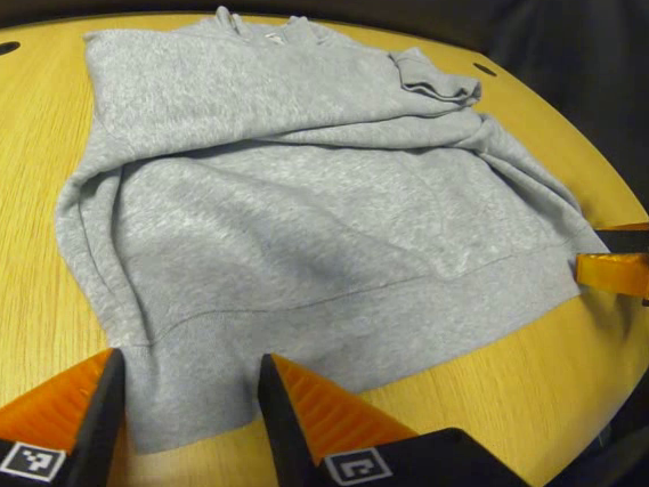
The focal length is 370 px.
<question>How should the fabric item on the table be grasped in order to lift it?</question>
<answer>Pinch it gently by an edge.</answer>
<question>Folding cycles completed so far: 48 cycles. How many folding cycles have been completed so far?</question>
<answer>A total of 48 folding cycles have been completed so far.</answer>
<question>the depth at pixel (257, 212), in m? Round it.</question>
<answer>approx. 0.19 m</answer>
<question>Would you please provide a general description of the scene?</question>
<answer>A grey garment lies partly folded on a table with a light wood-coloured surface and a curved edge. Gripper fingers with orange pads and black-and-white markers are visible at the bottom of the view, and part of another orange and black gripper appears at the right. The area beyond the table is dark.</answer>
